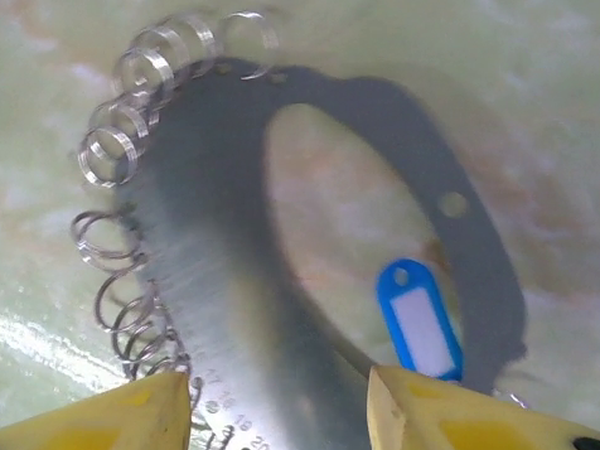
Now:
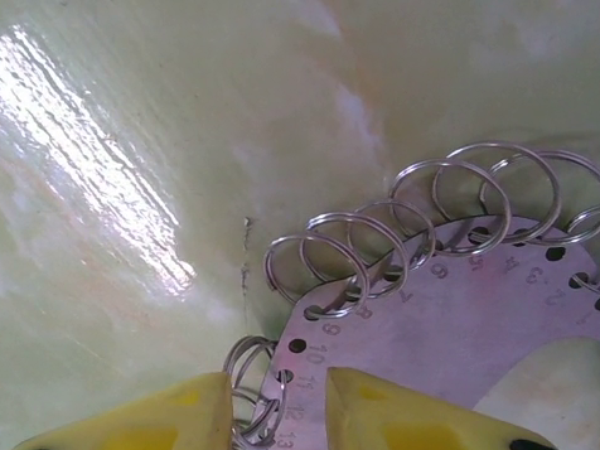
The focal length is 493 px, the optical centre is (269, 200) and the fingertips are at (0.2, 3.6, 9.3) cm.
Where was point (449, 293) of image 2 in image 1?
[189, 125]
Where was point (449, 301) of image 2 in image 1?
[194, 129]
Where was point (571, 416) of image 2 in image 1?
[346, 167]
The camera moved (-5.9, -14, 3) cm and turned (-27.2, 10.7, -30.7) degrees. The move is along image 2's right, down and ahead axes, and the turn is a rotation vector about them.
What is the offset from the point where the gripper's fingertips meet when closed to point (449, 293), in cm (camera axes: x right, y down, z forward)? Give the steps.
In image 1: (189, 125)
Lens distortion: small
With the camera's turn undone = (189, 125) rotated by (27.2, -10.7, 30.7) degrees = (202, -228)
Shift in y = -228 - 293 = -521 px
Pixels from centre = -228 - 200 = -428 px
Depth = (focal length * move down - pixels from centre * move ahead) / shift = (493 * (-14) - (-428) * 3) / (-521) = (-6902 - (-1284)) / (-521) = -5618 / (-521) = 10.8 cm
Right of the camera = (x - centre x) * depth / focal length = (449 - 269) * 10.8 / 493 = 3.9 cm
Down from the camera = (y - centre y) * depth / focal length = (293 - 200) * 10.8 / 493 = 2.0 cm
Offset = (right, down, depth) - fingertips = (3.9, 2.0, 10.8) - (0.2, 3.6, 9.3) = (3.7, -1.6, 1.5) cm
Between the fingers? no
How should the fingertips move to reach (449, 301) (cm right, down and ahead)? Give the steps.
In image 1: (194, 129)
Lens distortion: small
With the camera's turn undone = (194, 129) rotated by (27.2, -10.7, 30.7) degrees = (205, -217)
Shift in y = -217 - 301 = -518 px
Pixels from centre = -217 - 200 = -417 px
Depth = (focal length * move down - pixels from centre * move ahead) / shift = (493 * (-14) - (-417) * 3) / (-518) = (-6902 - (-1251)) / (-518) = -5651 / (-518) = 10.9 cm
Right of the camera = (x - centre x) * depth / focal length = (449 - 269) * 10.9 / 493 = 4.0 cm
Down from the camera = (y - centre y) * depth / focal length = (301 - 200) * 10.9 / 493 = 2.2 cm
Offset = (right, down, depth) - fingertips = (4.0, 2.2, 10.9) - (0.2, 3.6, 9.3) = (3.8, -1.4, 1.6) cm
Between the fingers? no
